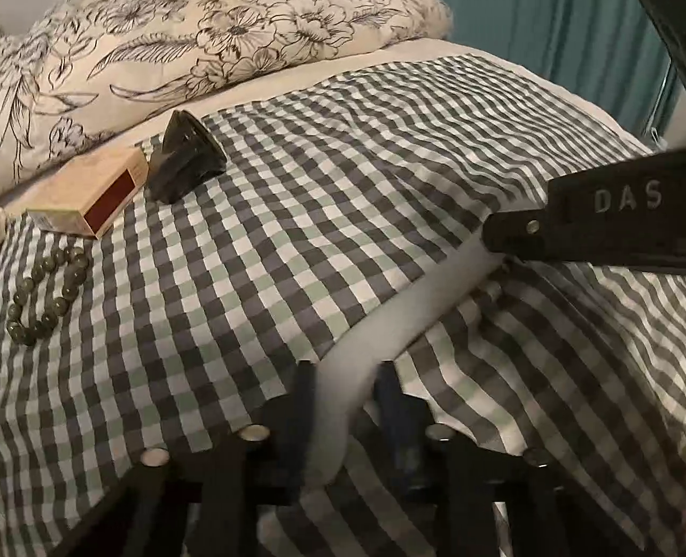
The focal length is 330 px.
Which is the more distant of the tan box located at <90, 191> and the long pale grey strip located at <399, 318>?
tan box

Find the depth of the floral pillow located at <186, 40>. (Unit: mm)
281

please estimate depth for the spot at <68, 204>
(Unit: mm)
168

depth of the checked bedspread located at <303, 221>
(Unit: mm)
185

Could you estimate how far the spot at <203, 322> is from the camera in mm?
146

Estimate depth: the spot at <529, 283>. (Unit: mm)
148

